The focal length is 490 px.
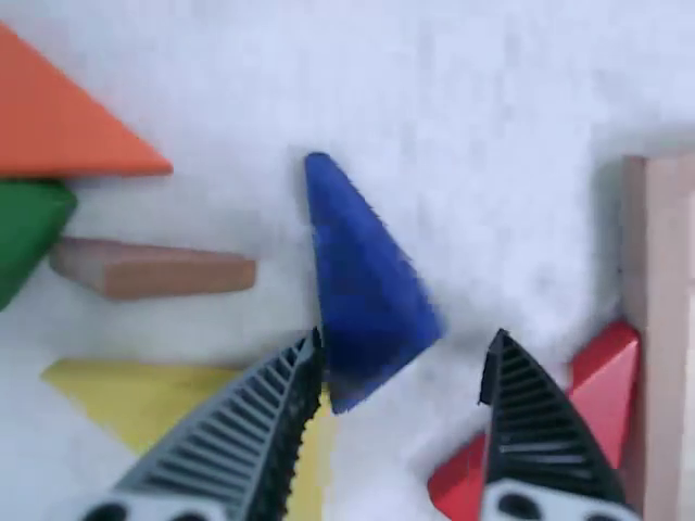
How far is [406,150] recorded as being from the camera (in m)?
0.109

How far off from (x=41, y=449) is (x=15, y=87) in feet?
0.304

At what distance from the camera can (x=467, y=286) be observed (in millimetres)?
119

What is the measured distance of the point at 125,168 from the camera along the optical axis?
99 millimetres

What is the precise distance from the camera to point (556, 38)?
0.103 m

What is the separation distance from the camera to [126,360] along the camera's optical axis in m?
0.123

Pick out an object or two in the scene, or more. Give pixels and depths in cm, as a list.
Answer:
- blue wooden triangle (366, 288): 10.3 cm

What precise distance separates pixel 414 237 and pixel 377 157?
2.0 cm

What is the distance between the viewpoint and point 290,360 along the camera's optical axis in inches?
4.36

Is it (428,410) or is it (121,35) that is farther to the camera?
(428,410)

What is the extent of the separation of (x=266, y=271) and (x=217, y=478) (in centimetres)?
4.9

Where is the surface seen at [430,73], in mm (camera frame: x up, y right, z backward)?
(40, 18, -105)

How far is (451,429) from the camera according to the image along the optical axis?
5.11 inches

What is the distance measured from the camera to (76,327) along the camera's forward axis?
12.0 centimetres

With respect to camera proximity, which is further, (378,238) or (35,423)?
(35,423)

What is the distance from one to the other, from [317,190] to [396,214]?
0.020m

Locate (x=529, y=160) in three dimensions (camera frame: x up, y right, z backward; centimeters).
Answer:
(2.3, 4.1, -11.0)
